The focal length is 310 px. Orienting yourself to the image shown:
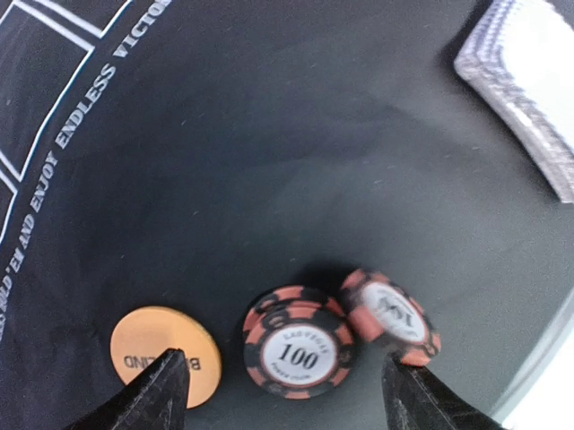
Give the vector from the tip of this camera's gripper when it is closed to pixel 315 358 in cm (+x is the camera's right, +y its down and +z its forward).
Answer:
(1.0, 0.0, 0.4)

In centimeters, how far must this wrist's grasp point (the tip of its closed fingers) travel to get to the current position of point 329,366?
1.6

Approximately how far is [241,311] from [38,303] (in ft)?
0.343

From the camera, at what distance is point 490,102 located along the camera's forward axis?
96mm

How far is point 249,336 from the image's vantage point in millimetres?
102

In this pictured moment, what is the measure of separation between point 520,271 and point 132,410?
0.501 feet

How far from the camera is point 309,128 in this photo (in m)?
0.105

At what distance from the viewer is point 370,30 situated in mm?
102

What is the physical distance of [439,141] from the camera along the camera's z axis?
105 millimetres

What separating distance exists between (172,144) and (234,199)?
31 mm

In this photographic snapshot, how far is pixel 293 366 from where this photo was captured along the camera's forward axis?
98 millimetres

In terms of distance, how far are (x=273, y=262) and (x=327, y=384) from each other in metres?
0.050

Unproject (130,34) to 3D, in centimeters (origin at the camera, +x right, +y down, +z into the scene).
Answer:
(-6.5, -7.4, 10.3)

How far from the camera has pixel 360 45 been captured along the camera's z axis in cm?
10.3

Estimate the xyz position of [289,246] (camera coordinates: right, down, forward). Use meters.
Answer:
(0.002, 0.013, 0.108)

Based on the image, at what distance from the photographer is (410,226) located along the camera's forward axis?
0.107 metres

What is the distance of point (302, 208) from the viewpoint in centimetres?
10.7

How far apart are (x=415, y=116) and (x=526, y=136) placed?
4.8cm

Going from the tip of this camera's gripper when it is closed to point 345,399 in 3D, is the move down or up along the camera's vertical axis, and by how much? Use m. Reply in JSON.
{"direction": "down", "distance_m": 0.028}

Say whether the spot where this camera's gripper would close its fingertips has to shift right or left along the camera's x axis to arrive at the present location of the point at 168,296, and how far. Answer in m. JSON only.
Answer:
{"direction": "left", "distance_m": 0.045}

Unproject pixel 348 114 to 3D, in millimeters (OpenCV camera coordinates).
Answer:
(23, -35, 104)

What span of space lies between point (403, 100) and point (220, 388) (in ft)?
0.448
